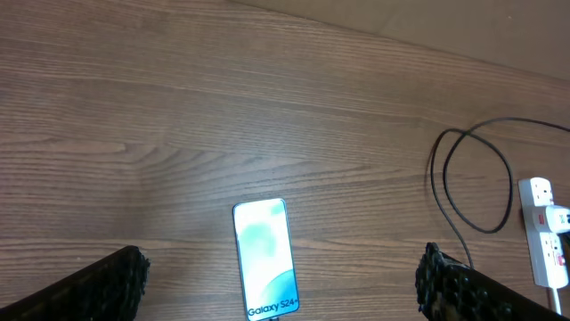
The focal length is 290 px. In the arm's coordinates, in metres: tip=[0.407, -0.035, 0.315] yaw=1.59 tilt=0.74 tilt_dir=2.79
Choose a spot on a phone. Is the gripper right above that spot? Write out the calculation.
Phone: at (260, 217)
Going straight down, the gripper lands at: (210, 234)
Offset right in the image ≈ 0.067 m
Offset up in the image ≈ 0.025 m
Image right, in the arm's axes = (cos(yaw), sin(yaw)) = (cos(1.59), sin(1.59)) = (-0.019, 1.000)
Image up, in the arm's axes = (-sin(yaw), cos(yaw)) = (-1.000, -0.019)
Move = offset right · image right + offset up · image up = 0.067 · (-0.019, 1.000) + 0.025 · (-1.000, -0.019) = (-0.026, 0.067) m
Target = tip + move = (0.407, -0.035) + (-0.026, 0.067) = (0.381, 0.032) m
Distance to move = √((-0.026)² + 0.067²) = 0.072 m
Lined up (within 0.02 m)? 0.072 ≥ 0.02, so no
